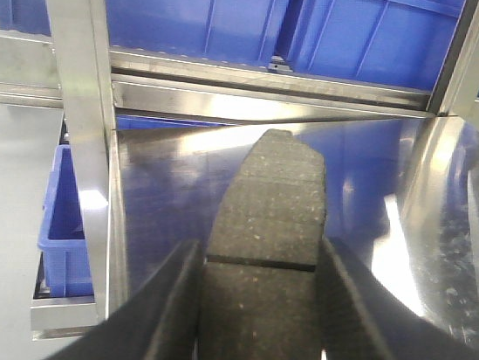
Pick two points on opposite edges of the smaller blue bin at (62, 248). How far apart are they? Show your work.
Physical size: about 27.0 cm
Edges: (50, 174), (71, 297)
Size in the image = sqrt((71 - 50)^2 + (297 - 174)^2) = 125 px
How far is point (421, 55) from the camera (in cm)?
81.9
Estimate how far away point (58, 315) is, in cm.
84.9
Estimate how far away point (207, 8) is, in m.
0.71
